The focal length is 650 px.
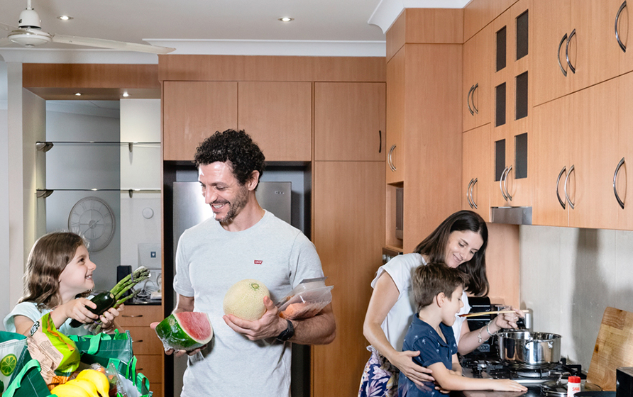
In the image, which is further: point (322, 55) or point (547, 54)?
point (322, 55)

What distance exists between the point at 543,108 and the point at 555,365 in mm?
1009

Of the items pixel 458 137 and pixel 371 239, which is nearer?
pixel 458 137

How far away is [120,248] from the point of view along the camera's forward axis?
4.64m

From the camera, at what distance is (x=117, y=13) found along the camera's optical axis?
346cm

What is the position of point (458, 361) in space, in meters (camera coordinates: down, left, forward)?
(0.65, -0.57, 2.68)

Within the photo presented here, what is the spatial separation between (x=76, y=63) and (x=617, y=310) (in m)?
3.63

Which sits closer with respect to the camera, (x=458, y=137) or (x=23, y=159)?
(x=458, y=137)

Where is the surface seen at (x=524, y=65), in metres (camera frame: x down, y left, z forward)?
(-0.49, -0.76, 2.47)

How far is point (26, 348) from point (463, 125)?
8.32 feet

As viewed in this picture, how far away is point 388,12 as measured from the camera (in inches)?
135

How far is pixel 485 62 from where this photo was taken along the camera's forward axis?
116 inches

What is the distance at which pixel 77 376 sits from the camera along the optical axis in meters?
1.18

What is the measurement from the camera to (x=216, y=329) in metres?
1.85

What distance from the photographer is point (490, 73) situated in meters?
2.87

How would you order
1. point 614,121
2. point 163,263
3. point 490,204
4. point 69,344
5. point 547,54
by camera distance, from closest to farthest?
point 69,344 < point 614,121 < point 547,54 < point 490,204 < point 163,263

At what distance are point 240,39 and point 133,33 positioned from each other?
2.17ft

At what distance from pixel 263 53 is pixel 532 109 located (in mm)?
2213

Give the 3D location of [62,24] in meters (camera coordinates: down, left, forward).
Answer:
(-1.00, 1.45, 3.66)

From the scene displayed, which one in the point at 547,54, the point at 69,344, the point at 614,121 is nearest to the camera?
the point at 69,344

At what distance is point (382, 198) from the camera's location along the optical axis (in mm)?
4300

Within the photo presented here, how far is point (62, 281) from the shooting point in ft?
6.77

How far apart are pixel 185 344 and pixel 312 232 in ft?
8.70
